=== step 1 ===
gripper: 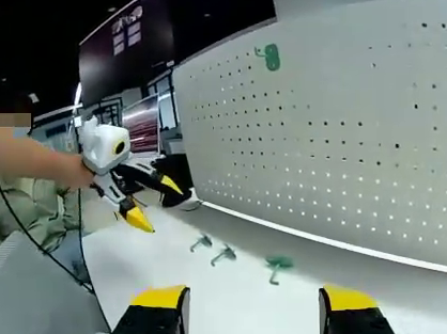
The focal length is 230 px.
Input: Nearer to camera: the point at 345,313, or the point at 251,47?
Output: point at 345,313
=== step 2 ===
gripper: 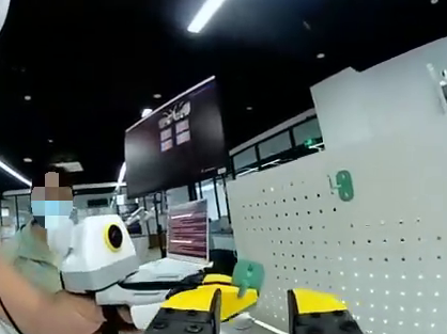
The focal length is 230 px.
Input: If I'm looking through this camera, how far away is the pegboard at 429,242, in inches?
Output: 6.8
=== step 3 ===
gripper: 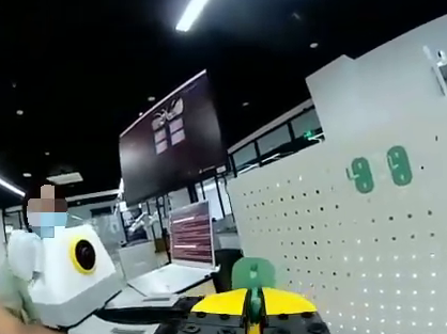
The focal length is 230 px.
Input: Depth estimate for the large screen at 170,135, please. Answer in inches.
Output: 31.1
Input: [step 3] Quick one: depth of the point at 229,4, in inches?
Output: 68.7
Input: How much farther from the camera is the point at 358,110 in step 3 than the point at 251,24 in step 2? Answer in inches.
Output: 14.8
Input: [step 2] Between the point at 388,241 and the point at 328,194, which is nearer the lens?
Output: point at 388,241
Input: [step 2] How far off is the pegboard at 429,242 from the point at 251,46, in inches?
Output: 102.5
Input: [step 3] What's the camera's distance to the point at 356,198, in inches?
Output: 9.7
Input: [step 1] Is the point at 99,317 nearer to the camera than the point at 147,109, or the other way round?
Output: point at 99,317
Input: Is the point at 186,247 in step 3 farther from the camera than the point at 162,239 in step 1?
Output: yes
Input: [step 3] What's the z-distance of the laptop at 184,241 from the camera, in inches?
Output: 34.5
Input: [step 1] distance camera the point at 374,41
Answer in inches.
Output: 7.9
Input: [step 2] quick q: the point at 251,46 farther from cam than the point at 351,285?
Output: yes
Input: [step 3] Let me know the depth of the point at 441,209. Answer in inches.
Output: 5.9
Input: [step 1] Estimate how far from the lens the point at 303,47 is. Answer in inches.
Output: 11.0
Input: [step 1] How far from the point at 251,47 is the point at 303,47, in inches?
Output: 4.0
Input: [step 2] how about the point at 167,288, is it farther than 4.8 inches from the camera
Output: yes
